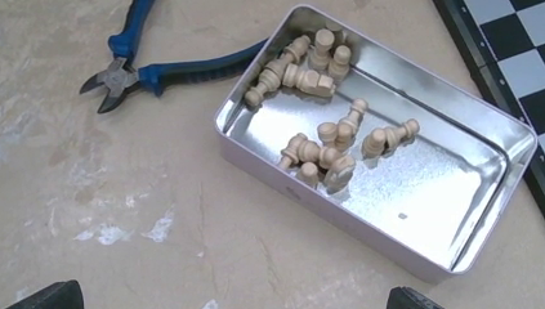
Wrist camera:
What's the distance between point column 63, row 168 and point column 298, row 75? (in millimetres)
about 187mm

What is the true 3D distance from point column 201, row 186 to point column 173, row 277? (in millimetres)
about 69mm

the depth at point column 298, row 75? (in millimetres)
about 417mm

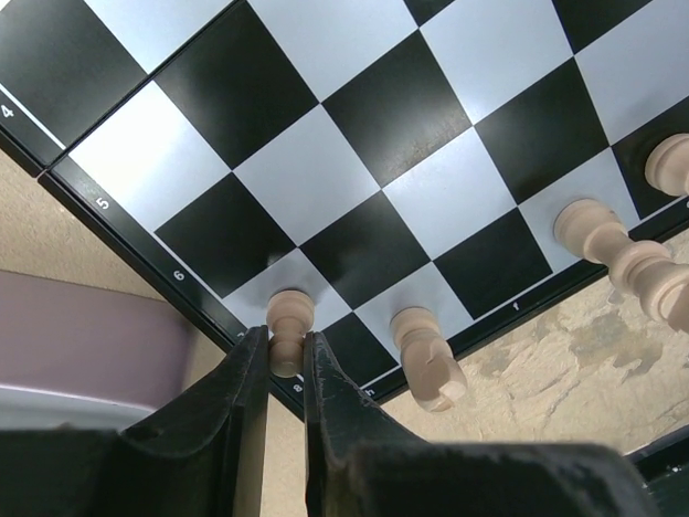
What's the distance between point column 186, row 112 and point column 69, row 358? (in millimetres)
about 80mm

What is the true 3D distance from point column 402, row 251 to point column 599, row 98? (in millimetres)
about 72mm

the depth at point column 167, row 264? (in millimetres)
about 148mm

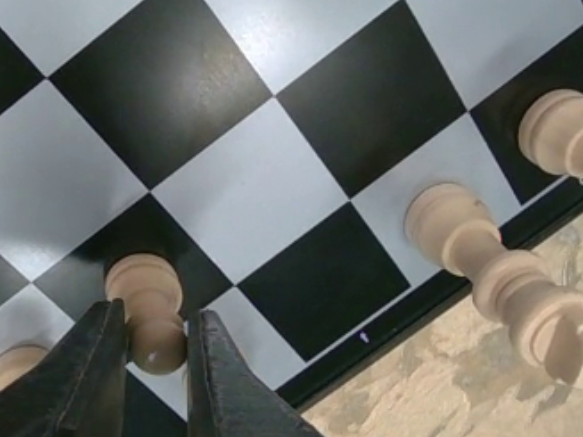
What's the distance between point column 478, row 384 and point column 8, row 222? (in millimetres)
about 154mm

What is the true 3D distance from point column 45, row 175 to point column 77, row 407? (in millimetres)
about 69mm

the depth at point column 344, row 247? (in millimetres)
about 179mm

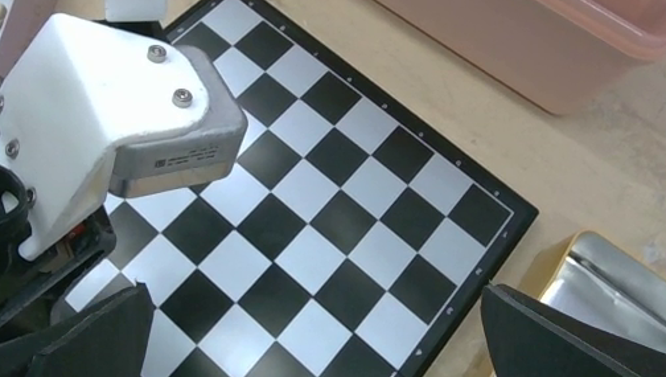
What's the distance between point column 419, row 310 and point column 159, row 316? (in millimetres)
about 153mm

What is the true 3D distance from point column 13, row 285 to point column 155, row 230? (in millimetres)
about 180mm

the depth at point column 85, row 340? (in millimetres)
about 104mm

